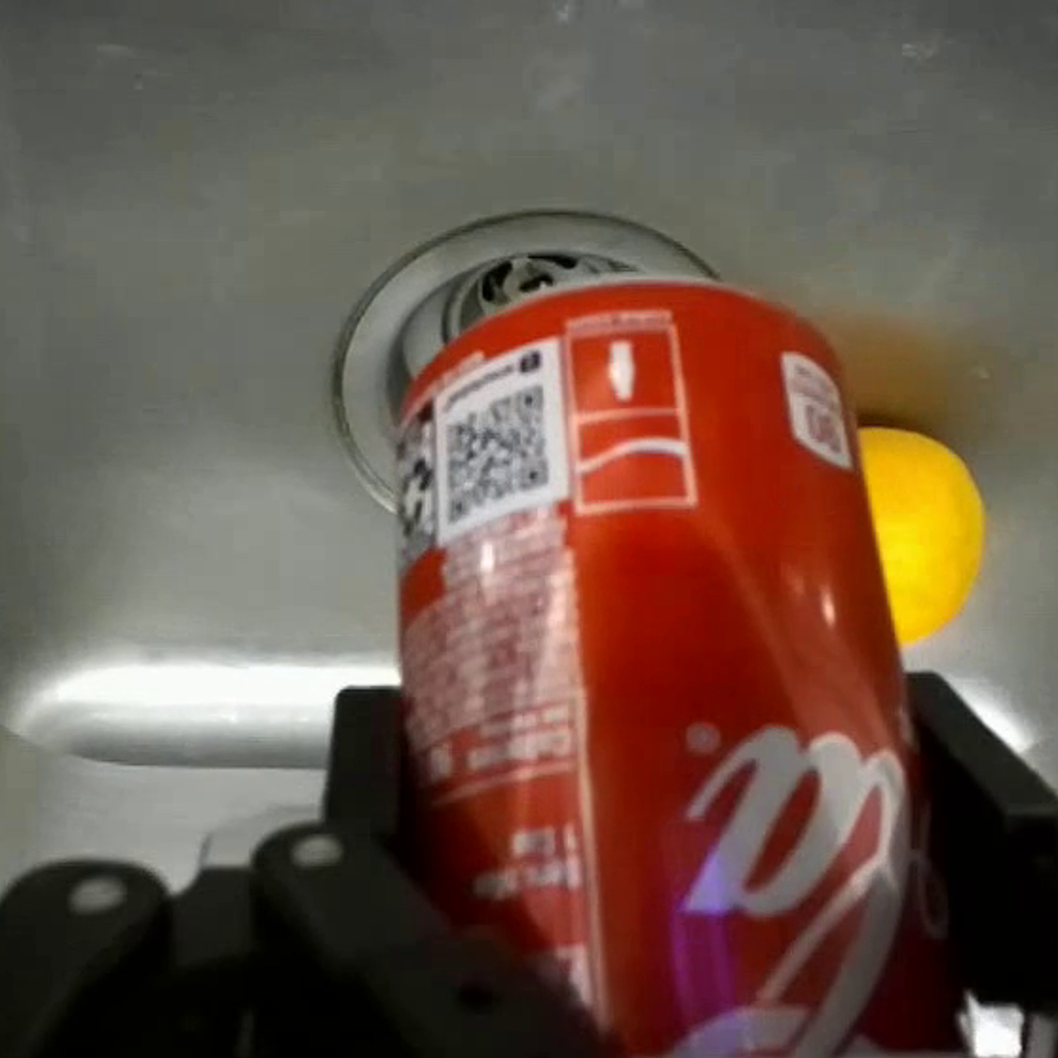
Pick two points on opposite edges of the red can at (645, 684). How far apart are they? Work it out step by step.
Real span ≈ 5.1 cm
Edge pixels: (407, 722), (896, 645)
Span in pixels = √((896 − 407)² + (722 − 645)²) = 495 px
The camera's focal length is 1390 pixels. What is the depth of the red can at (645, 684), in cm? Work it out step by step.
Distance from the camera = focal length × real span / span in pixels = 1390 × 5.1 / 495 = 14.3 cm
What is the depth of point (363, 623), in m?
0.431
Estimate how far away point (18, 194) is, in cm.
33.3
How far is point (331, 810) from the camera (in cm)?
13.2
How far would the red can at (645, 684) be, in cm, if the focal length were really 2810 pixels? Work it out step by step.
Distance from the camera = focal length × real span / span in pixels = 2810 × 5.1 / 495 = 29.0 cm
